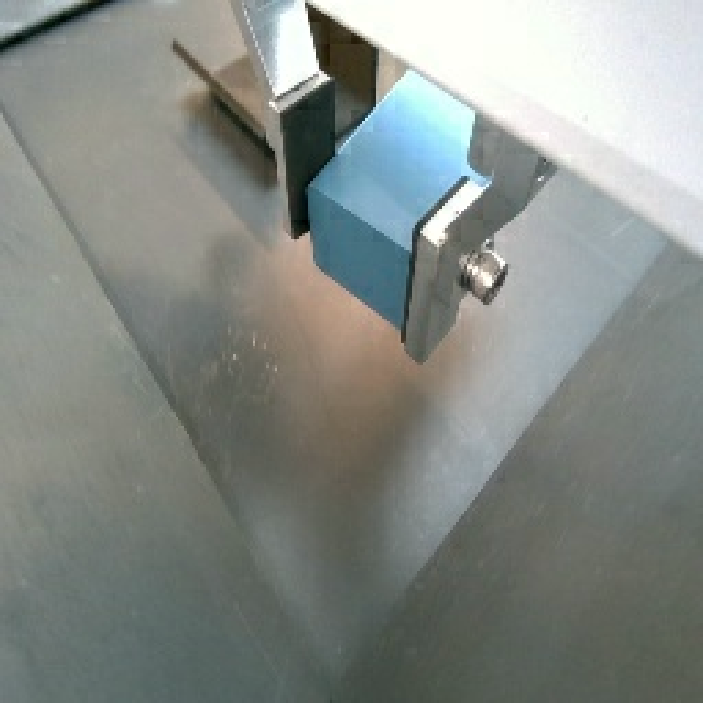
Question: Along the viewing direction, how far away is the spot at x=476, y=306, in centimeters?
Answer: It's 25.6 centimeters away.

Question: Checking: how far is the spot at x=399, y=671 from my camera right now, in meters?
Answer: Around 0.150 meters.

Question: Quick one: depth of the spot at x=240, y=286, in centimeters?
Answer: Looks like 26.6 centimeters.

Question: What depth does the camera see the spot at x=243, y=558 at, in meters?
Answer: I'd estimate 0.180 meters.

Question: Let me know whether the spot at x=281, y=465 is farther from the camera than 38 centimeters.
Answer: Nope.

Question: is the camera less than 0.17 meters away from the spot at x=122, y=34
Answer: Nope.

